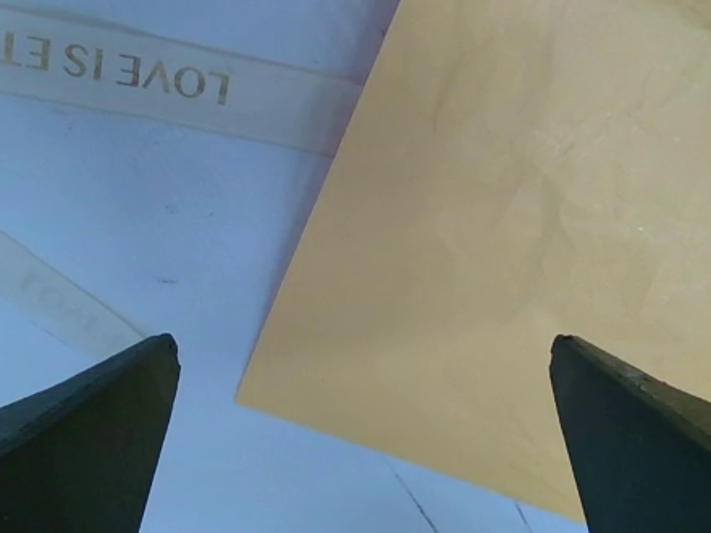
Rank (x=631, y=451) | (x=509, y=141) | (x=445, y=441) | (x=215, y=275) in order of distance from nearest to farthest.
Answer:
(x=631, y=451) → (x=509, y=141) → (x=215, y=275) → (x=445, y=441)

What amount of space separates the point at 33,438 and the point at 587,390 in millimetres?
97

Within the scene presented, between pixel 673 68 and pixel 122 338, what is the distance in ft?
0.70

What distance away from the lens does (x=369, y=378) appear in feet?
0.81

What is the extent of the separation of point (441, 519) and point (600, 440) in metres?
0.19

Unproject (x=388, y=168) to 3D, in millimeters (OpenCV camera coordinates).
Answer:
(11, -31, 203)

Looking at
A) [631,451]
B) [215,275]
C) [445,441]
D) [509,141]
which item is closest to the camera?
[631,451]

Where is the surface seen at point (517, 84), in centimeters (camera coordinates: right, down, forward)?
(4.8, -5.4, 18.7)

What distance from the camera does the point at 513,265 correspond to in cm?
21.7

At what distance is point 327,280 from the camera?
0.742 ft

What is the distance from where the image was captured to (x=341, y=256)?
221mm

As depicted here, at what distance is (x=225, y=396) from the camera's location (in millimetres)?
259

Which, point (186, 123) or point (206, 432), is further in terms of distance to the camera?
point (206, 432)

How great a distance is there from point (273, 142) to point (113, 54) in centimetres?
5.4

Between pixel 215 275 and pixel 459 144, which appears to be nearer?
pixel 459 144

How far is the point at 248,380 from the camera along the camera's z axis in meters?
0.25

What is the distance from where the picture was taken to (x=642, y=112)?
0.19 metres

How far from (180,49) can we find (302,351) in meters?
0.12

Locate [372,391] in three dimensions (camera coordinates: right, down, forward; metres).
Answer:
(0.007, 0.050, 0.251)

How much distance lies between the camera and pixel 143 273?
23.2 cm

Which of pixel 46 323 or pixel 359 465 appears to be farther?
pixel 359 465

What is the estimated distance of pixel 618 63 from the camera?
181mm

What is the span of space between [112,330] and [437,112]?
0.15 m
